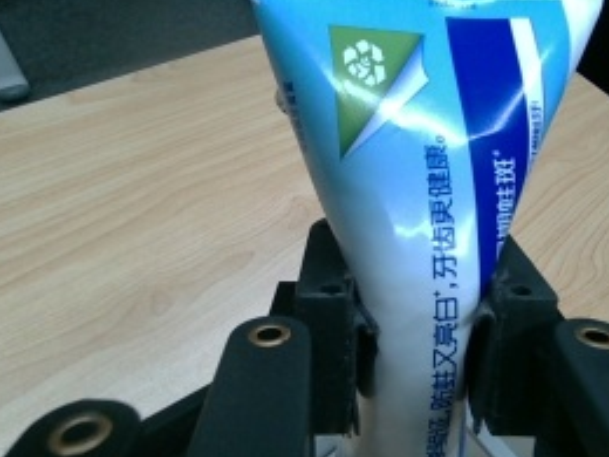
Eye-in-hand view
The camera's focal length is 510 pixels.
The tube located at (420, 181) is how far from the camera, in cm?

7.6 centimeters.

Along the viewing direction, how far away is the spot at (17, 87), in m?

1.215 meters.

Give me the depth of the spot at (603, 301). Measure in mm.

306 millimeters.

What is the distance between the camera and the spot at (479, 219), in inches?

3.1 inches.

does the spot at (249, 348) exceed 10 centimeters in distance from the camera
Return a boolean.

False

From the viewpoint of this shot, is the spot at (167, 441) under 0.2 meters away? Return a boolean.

True

